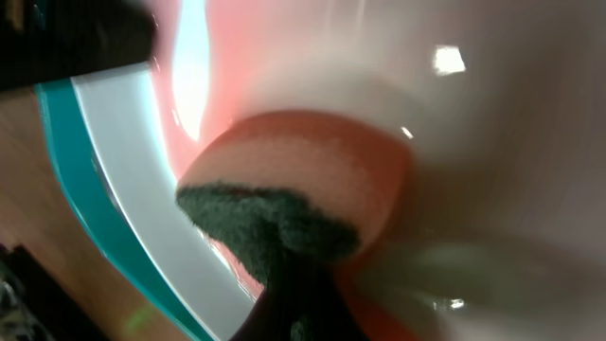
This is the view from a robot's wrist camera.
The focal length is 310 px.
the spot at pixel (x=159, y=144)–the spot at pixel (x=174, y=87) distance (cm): 2.3
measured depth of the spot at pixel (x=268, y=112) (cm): 8.5
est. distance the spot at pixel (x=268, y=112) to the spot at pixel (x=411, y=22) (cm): 4.1
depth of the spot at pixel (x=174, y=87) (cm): 9.9
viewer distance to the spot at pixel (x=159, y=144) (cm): 11.0
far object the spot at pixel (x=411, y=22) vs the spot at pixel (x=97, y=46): spot at pixel (x=97, y=46)
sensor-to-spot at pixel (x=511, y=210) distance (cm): 6.6
